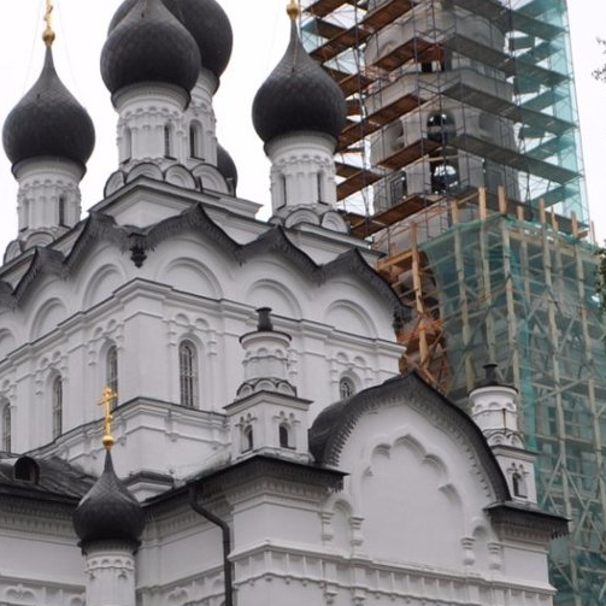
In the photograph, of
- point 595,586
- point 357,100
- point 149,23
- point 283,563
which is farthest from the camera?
point 357,100

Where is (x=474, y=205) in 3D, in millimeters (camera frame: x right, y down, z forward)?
(4006, -2287, 41003)

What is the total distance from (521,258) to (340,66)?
8942mm

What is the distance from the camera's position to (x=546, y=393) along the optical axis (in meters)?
38.2

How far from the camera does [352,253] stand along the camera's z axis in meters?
31.5

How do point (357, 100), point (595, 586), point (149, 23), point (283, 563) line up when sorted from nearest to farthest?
point (283, 563) → point (149, 23) → point (595, 586) → point (357, 100)

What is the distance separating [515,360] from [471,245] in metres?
3.43

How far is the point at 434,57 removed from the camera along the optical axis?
140 feet

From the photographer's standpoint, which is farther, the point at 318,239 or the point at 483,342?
the point at 483,342

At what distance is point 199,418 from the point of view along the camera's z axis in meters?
27.9

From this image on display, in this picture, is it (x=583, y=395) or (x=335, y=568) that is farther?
(x=583, y=395)

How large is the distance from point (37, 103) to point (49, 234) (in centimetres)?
264

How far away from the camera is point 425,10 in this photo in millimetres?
43548

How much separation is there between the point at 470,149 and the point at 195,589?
19847mm

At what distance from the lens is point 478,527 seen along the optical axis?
27.0 m

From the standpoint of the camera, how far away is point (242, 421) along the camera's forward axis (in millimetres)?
24828

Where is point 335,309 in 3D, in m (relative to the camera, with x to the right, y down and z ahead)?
(0.58, 0.11, 30.98)

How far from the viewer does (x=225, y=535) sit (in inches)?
963

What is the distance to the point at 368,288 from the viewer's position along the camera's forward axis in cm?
3150

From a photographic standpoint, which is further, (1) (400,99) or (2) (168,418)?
(1) (400,99)

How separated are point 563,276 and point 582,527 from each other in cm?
607

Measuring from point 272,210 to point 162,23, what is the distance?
418 centimetres

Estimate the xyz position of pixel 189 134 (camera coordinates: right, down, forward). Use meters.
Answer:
(-2.13, -3.16, 32.13)
